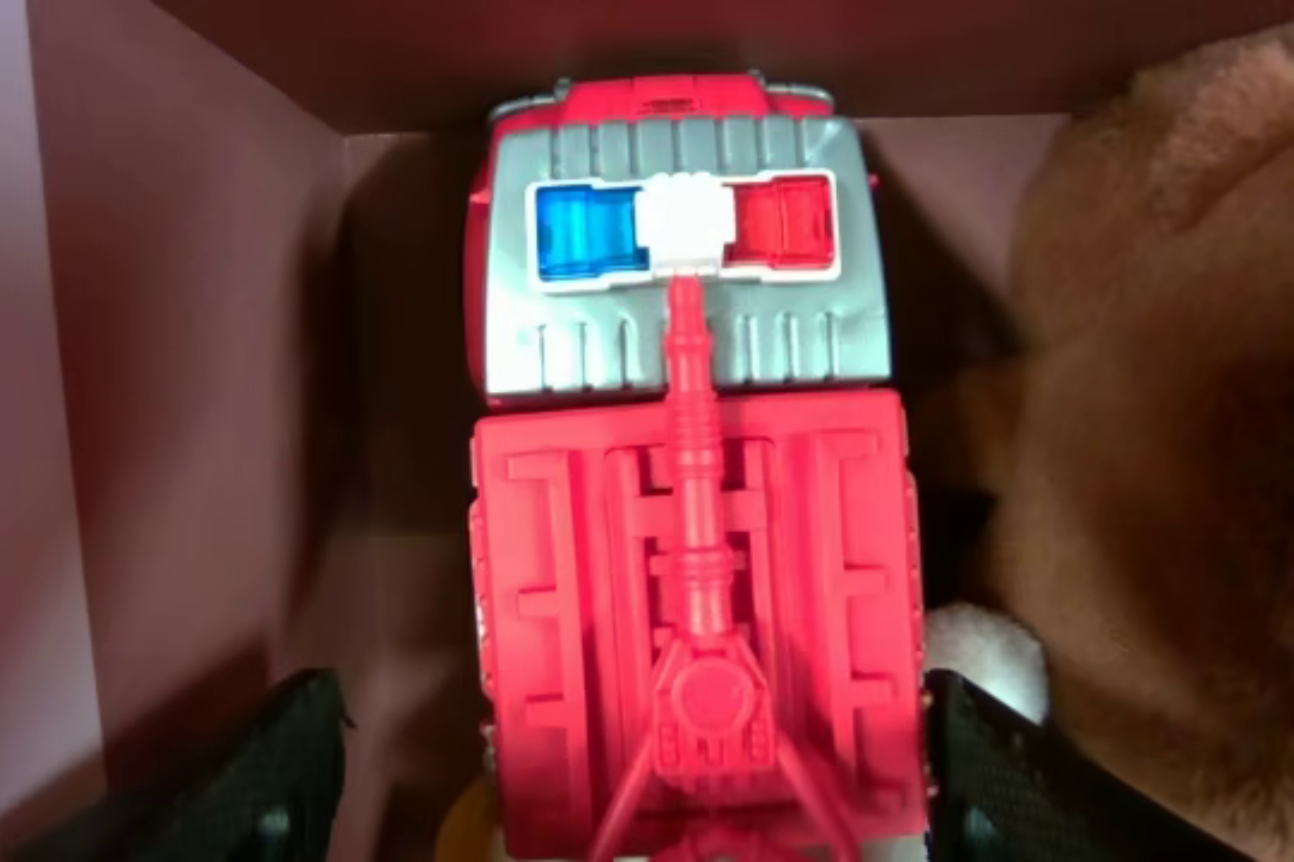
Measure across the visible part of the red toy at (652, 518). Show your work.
Real size ≈ 5.0 cm
Edges: (470, 525), (913, 509)
Size in the image = √((913 - 470)² + (525 - 509)²) = 443 px
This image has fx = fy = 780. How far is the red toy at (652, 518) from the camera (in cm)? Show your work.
Depth = focal length × real size / size in the image = 780 × 5.0 / 443 = 8.8 cm
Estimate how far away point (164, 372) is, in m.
0.092
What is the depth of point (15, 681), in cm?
7.2
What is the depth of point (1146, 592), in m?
0.097
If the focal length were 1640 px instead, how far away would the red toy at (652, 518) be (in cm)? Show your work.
Depth = focal length × real size / size in the image = 1640 × 5.0 / 443 = 18.5 cm
